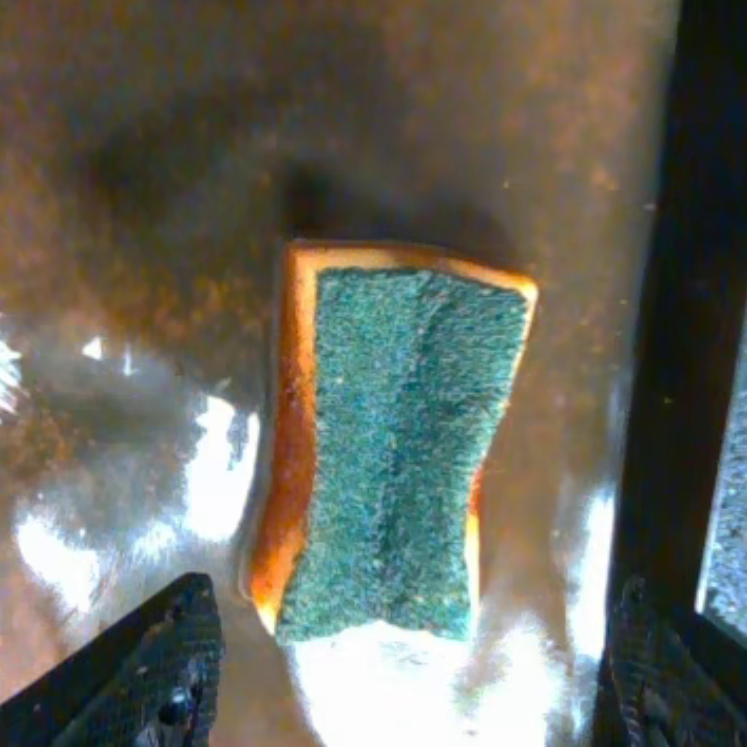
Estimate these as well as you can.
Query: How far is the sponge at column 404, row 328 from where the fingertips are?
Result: Approximately 0.060 m
